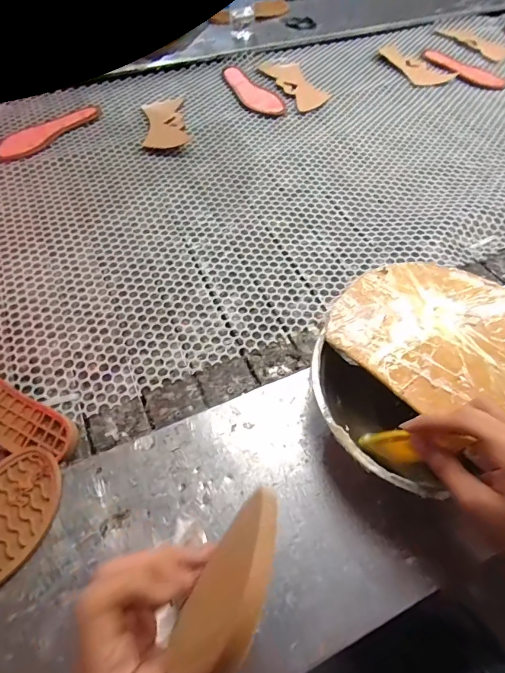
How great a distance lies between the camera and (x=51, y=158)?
0.741 m

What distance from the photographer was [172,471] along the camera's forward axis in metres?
0.396

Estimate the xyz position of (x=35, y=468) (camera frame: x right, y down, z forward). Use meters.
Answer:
(-0.208, 0.127, 0.385)

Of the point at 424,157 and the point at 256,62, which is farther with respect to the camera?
the point at 256,62

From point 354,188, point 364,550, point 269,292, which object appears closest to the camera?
point 364,550

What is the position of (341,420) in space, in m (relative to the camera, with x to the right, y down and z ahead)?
(0.093, 0.088, 0.420)

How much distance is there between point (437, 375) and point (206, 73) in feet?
2.933

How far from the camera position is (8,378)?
480 mm

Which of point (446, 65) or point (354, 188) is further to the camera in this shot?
point (446, 65)

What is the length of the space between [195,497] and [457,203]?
0.621 meters

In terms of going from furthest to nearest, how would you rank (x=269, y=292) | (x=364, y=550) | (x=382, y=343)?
(x=269, y=292) > (x=382, y=343) > (x=364, y=550)

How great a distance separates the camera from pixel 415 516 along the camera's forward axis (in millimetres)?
370

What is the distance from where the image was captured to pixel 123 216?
2.144 ft

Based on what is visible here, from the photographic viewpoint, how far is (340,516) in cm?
37.1

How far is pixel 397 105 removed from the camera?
0.877 m

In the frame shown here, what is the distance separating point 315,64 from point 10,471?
1.059 m

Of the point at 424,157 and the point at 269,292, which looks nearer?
the point at 269,292

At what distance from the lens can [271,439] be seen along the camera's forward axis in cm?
41.4

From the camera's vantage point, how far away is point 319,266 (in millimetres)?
593

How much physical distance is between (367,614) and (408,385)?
0.632 ft

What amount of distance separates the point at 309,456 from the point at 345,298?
170 millimetres

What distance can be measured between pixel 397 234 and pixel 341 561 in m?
0.469

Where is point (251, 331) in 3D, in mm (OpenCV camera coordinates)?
(-2, -7, 525)
